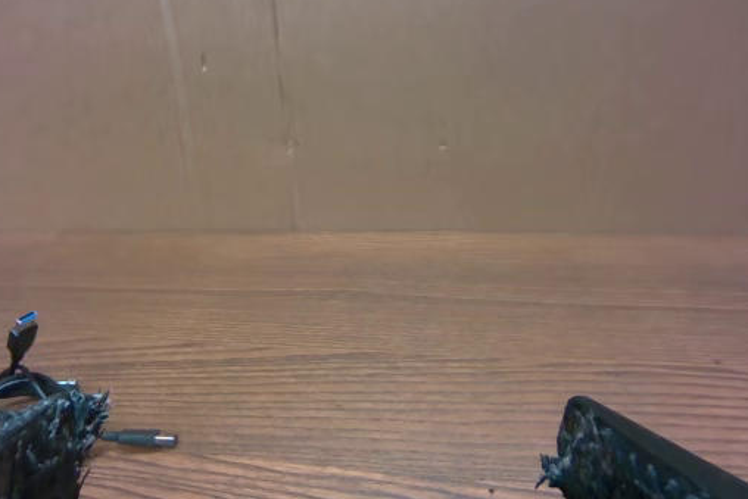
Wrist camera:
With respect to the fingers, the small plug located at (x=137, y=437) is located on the left.
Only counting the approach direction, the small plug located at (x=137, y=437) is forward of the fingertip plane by 17.3cm.
